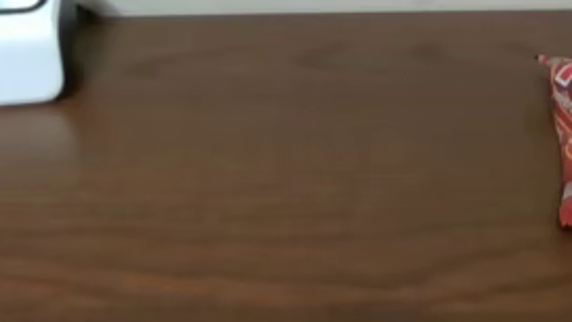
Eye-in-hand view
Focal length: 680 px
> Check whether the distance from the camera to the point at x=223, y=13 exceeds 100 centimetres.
No.
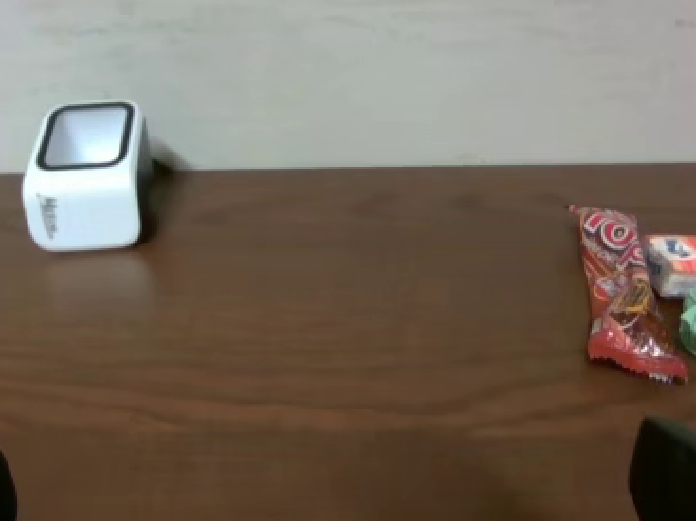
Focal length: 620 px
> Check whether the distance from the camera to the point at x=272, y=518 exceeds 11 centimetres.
Yes.
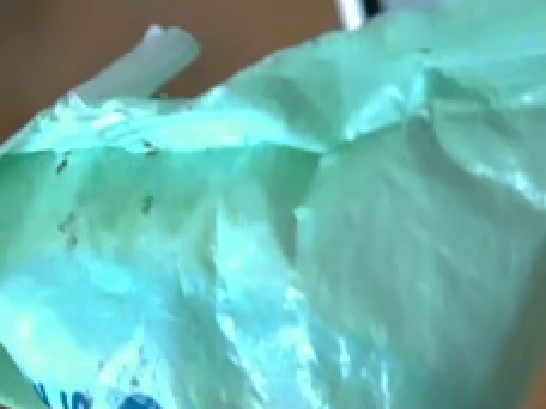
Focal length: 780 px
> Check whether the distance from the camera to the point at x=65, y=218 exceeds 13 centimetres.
No.
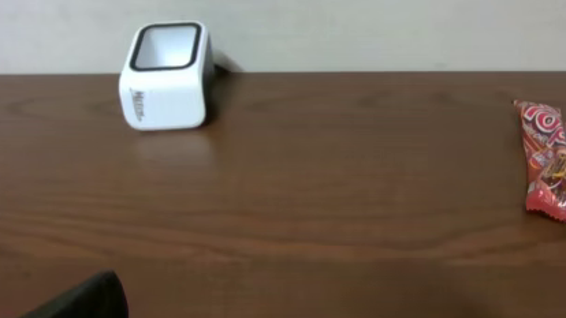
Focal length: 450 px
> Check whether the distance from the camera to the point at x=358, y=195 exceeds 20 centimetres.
Yes.
